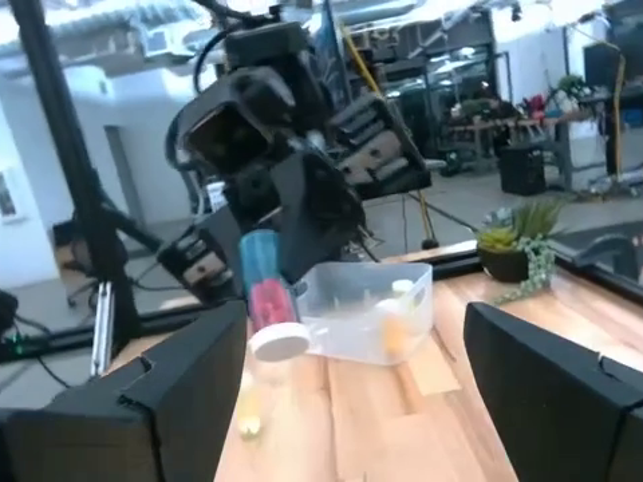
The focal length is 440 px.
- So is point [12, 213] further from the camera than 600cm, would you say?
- no
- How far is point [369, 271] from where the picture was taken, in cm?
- Maybe 63.8cm.
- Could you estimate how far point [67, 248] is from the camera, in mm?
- Point [67, 248] sits about 4665mm away.
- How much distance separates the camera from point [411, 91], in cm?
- Close to 511.7cm.
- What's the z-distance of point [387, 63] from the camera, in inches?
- It's 200.6in away.
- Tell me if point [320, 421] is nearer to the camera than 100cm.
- yes
